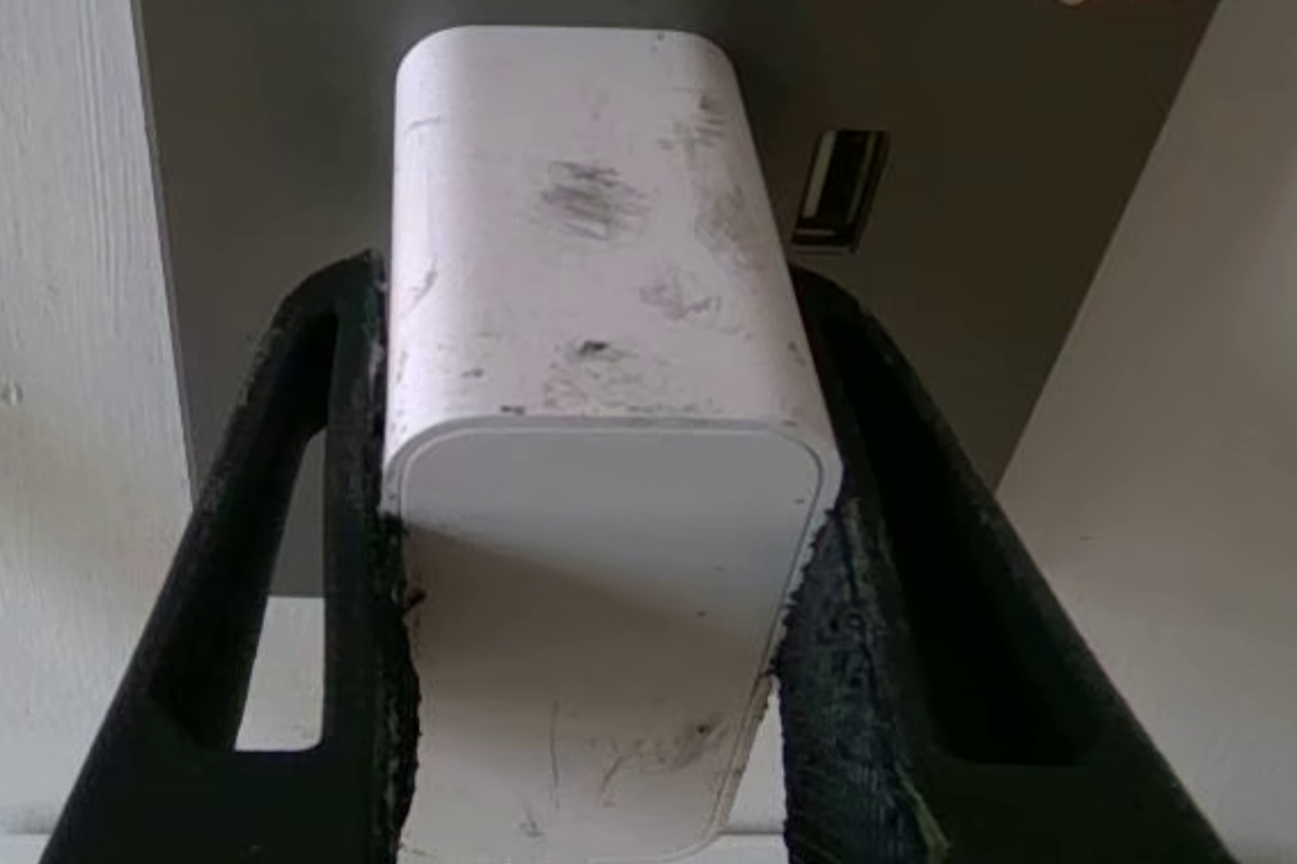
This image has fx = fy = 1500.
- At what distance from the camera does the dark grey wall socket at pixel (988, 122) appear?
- 12.7 centimetres
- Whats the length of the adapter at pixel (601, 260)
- 7.1 centimetres
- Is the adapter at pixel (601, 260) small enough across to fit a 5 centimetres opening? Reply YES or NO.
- YES
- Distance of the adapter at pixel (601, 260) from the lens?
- 10.3 centimetres
